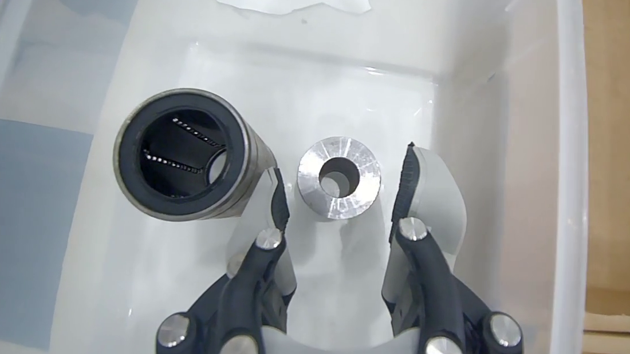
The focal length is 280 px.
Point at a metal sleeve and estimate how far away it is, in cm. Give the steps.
Pixel: (363, 177)
Opposite edges: (296, 178), (380, 178)
Apparent size = 380 - 296 = 84 px
True size: about 3.8 cm
Distance = focal length * true size / apparent size = 280 * 3.8 / 84 = 12.7 cm
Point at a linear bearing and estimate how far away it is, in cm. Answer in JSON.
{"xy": [185, 156], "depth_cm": 13.7}
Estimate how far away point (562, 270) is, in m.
0.082
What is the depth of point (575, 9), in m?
0.094
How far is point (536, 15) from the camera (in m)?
0.106
